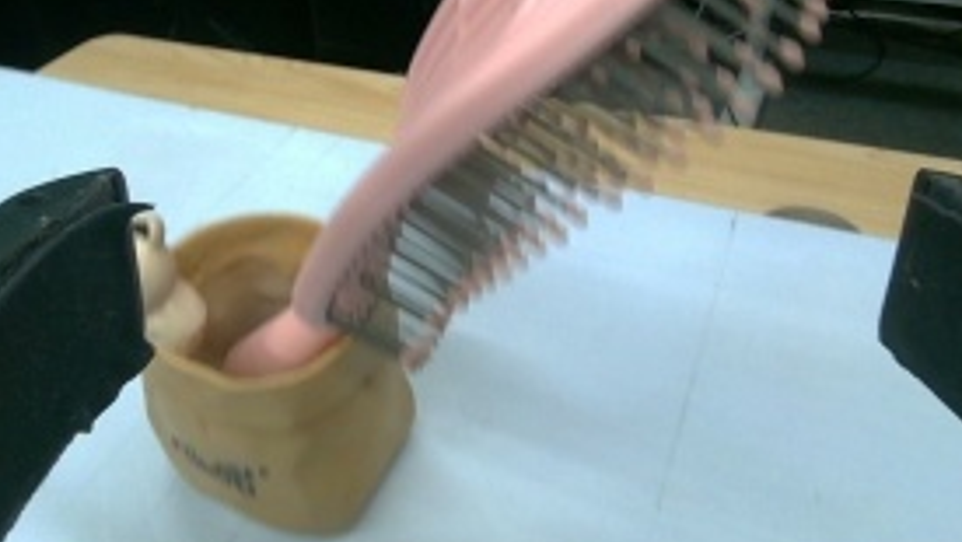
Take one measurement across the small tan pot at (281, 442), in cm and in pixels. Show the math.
Actual span ~ 10.2 cm
Opposite edges: (182, 240), (351, 522)
Span in pixels = sqrt((351 - 182)**2 + (522 - 240)**2) = 329 px
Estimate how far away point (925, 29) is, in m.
1.764
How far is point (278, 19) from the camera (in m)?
1.489
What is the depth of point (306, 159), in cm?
41.1
